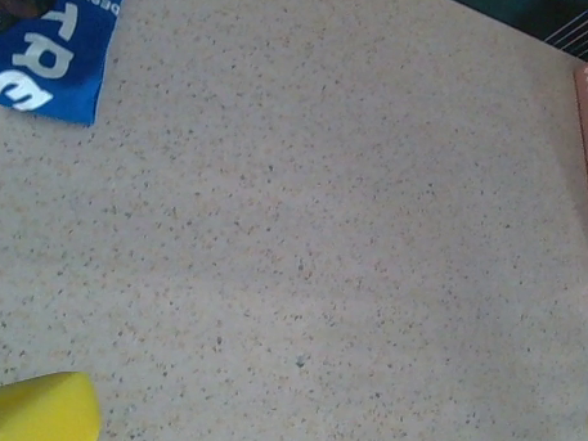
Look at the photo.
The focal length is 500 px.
I want to know how far the surface at [5, 410] is from the camera. No need to be exact. 0.08m
I want to know how far the surface at [315, 7] is from the camera. No need to be exact. 0.48m
I want to know how far the surface at [336, 55] is from the camera. No need to be exact. 0.47m
